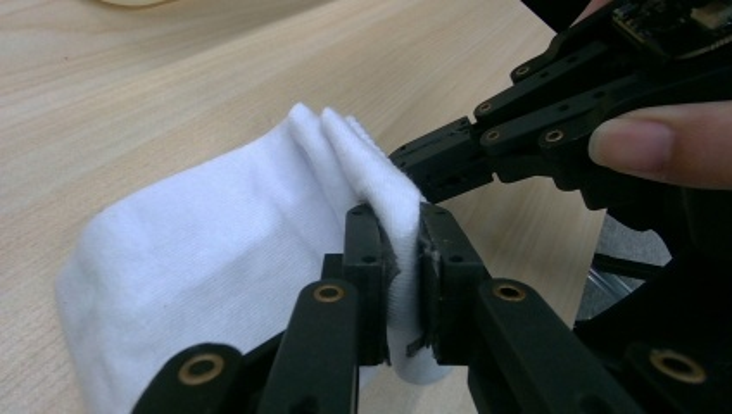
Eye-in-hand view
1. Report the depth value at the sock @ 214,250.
approx. 10.9 cm
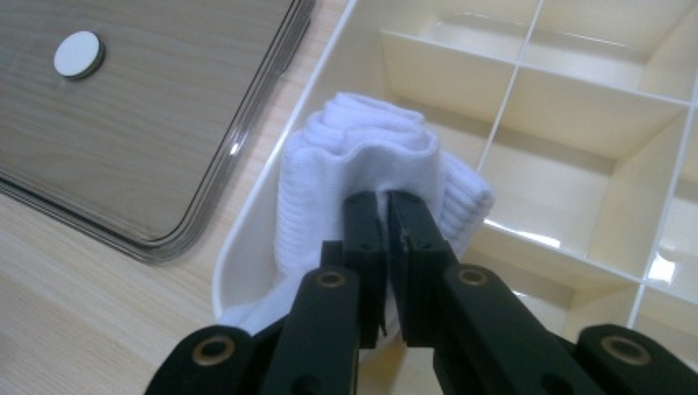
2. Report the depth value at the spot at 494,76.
approx. 13.9 cm
